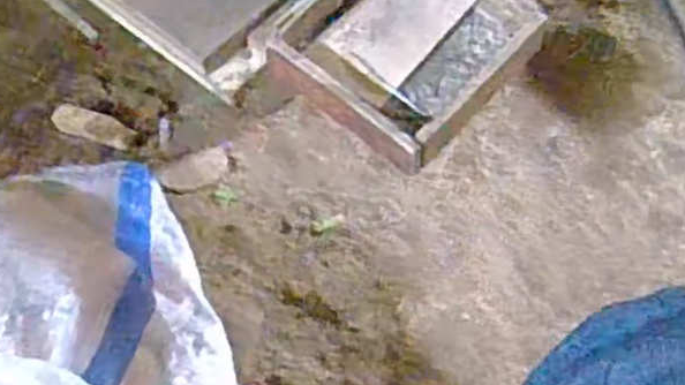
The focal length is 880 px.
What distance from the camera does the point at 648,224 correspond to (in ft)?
2.403

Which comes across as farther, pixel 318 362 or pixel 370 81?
pixel 318 362

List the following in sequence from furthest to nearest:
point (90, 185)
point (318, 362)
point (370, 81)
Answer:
point (90, 185) > point (318, 362) > point (370, 81)

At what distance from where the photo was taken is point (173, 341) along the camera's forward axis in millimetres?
615

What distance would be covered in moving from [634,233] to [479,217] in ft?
0.432

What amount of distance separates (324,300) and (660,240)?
11.16 inches

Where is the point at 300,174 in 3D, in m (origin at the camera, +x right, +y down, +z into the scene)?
(-0.036, -0.016, 0.777)

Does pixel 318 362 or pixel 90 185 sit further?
pixel 90 185

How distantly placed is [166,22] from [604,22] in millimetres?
424

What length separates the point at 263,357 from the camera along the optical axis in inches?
26.48

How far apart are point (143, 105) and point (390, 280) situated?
29.0 centimetres

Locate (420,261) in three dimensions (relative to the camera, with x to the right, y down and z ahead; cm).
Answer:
(6.3, 5.5, 71.2)

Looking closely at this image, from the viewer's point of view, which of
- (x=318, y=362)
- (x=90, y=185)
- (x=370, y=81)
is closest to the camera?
(x=370, y=81)

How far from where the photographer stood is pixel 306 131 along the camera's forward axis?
804 millimetres

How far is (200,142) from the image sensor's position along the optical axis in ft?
2.630

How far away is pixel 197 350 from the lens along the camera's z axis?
62.1 centimetres

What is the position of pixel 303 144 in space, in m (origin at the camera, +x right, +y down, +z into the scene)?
(-0.034, -0.043, 0.795)

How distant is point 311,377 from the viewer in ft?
2.180

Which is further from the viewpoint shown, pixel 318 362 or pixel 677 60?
pixel 677 60

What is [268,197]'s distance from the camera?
76.4 cm

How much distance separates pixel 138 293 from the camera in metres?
0.616

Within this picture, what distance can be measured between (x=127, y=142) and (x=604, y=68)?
17.32 inches

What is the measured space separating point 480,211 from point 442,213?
3.2cm
